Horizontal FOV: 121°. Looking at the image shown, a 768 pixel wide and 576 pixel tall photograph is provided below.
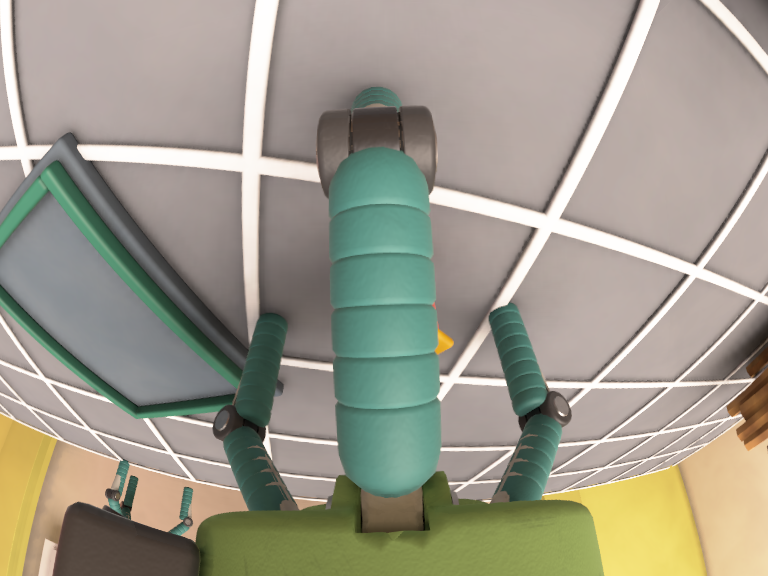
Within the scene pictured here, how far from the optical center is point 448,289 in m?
0.142

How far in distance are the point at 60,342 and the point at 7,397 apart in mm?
274

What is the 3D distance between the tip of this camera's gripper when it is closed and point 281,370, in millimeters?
88

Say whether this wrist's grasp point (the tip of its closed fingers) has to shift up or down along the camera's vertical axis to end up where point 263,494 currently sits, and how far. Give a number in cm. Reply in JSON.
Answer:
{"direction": "down", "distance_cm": 6.6}

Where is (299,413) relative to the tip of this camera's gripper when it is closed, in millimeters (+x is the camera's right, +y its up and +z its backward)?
(-53, -87, -83)

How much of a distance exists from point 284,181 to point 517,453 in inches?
4.38

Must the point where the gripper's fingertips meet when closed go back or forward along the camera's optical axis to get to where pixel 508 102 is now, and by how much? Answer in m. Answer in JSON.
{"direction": "back", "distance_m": 0.042}

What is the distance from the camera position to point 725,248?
0.417ft

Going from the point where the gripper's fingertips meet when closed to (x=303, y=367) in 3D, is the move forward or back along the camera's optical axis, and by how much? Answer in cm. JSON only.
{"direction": "forward", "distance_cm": 4.0}

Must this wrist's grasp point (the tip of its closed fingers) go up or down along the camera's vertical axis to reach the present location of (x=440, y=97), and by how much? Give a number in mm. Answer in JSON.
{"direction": "up", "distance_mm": 44}

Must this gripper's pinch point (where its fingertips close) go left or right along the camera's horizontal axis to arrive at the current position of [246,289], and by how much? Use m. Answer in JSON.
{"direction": "left", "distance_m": 0.054}

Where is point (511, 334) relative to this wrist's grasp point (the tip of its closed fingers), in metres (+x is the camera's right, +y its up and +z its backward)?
(0.049, -0.027, -0.002)

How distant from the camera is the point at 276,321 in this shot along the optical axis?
0.476 ft

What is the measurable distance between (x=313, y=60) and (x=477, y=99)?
0.046m

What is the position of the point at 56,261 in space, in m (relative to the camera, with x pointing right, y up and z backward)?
(-0.143, 0.012, -0.114)

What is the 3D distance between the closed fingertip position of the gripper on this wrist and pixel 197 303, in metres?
0.080

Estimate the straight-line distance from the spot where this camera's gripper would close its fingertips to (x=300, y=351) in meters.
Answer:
0.067

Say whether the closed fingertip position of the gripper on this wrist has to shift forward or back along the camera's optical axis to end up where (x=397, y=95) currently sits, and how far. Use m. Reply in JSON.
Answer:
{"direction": "back", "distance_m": 0.042}

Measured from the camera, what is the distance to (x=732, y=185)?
4.04 inches

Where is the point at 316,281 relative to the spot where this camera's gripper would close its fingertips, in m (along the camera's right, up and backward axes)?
(-0.026, -0.006, -0.005)
